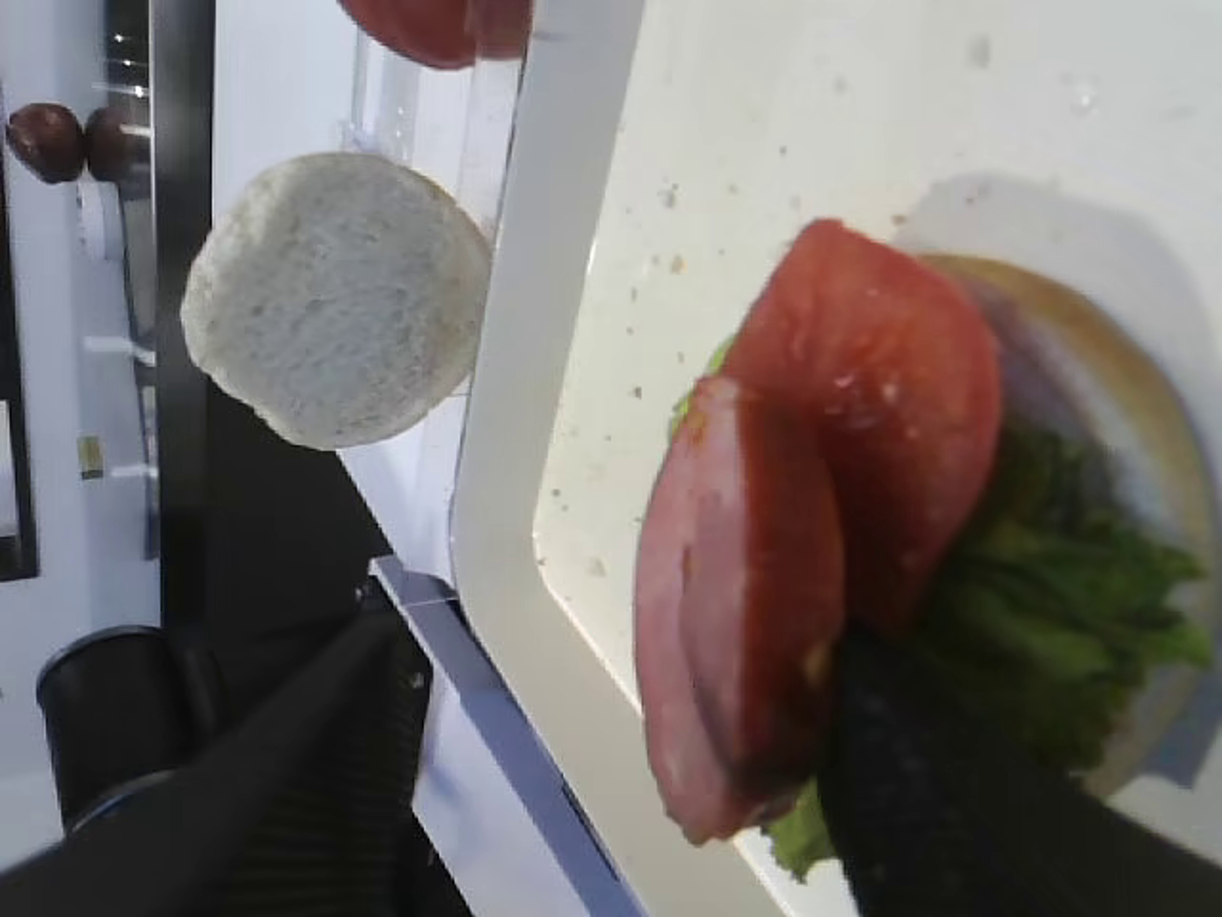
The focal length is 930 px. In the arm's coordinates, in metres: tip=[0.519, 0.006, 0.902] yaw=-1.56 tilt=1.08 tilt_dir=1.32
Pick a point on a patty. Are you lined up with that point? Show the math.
Patty: at (736, 595)
Where the gripper would land if lowered straight down: (670, 674)
Error right in the picture: about 0.014 m
Error up in the picture: about 0.015 m
Picture right, in the arm's axes = (cos(yaw), sin(yaw)) = (cos(-1.56), sin(-1.56)) = (0.011, -1.000)
Picture up, in the arm's axes = (-sin(yaw), cos(yaw)) = (1.000, 0.011)
Move = error right * picture right + error up * picture up = 0.014 * (0.011, -1.000) + 0.015 * (1.000, 0.011) = (0.015, -0.014) m
Goal = tip + move = (0.519, 0.006) + (0.015, -0.014) = (0.534, -0.008) m
Length of the move = sqrt(0.015^2 + (-0.014)^2) = 0.021 m
Lined up (within 0.02 m)? 0.021 >= 0.02, so no
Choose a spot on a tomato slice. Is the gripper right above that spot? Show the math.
Tomato slice: at (898, 383)
Where the gripper would land if lowered straight down: (670, 674)
Error right in the picture: about 0.007 m
Error up in the picture: about 0.038 m
Picture right, in the arm's axes = (cos(yaw), sin(yaw)) = (cos(-1.56), sin(-1.56)) = (0.011, -1.000)
Picture up, in the arm's axes = (-sin(yaw), cos(yaw)) = (1.000, 0.011)
Move = error right * picture right + error up * picture up = 0.007 * (0.011, -1.000) + 0.038 * (1.000, 0.011) = (0.038, -0.007) m
Goal = tip + move = (0.519, 0.006) + (0.038, -0.007) = (0.557, -0.001) m
Length of the move = sqrt(0.038^2 + (-0.007)^2) = 0.039 m
Lined up (within 0.02 m)? 0.039 >= 0.02, so no
